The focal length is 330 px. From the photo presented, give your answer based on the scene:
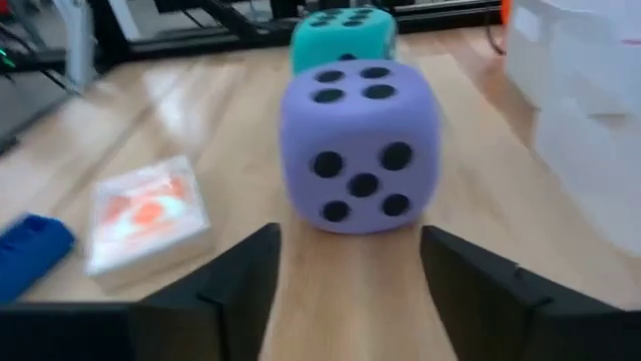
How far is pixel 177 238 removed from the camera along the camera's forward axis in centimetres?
18.5

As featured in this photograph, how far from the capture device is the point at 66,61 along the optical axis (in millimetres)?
486

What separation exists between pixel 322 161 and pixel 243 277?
3.87 inches

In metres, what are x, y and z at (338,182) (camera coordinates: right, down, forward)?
(0.009, 0.000, 0.167)

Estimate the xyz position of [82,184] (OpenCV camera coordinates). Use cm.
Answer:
(-19.9, 0.2, 27.0)

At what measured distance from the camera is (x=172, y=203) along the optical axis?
0.684ft

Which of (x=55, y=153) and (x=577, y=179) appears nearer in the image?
(x=577, y=179)

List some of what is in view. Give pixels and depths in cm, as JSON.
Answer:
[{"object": "purple die", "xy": [362, 150], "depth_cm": 15.6}]

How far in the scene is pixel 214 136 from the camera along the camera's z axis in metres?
0.31

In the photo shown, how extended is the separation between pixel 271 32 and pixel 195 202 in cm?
38.0

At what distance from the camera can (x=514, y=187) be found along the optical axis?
0.21m

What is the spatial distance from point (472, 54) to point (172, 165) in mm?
364

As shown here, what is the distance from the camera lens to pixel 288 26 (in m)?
0.50

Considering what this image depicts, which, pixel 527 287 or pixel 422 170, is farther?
pixel 422 170

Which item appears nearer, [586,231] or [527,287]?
[527,287]

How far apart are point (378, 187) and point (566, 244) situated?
0.11 m

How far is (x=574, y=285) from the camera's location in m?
0.16

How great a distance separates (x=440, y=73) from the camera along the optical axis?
1.201ft
